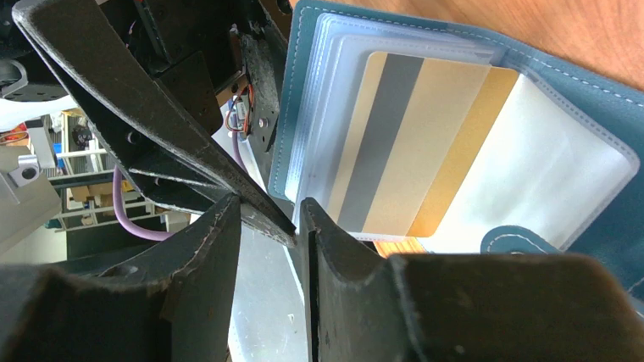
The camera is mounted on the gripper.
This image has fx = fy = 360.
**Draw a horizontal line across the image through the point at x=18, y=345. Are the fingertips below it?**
No.

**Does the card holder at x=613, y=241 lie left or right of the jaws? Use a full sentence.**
In this image, the card holder at x=613, y=241 sits on the gripper's right.

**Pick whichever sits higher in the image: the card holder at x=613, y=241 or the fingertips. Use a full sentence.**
The fingertips are higher in the image.

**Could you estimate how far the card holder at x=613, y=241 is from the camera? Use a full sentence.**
In camera coordinates, the card holder at x=613, y=241 has a depth of 110 millimetres.

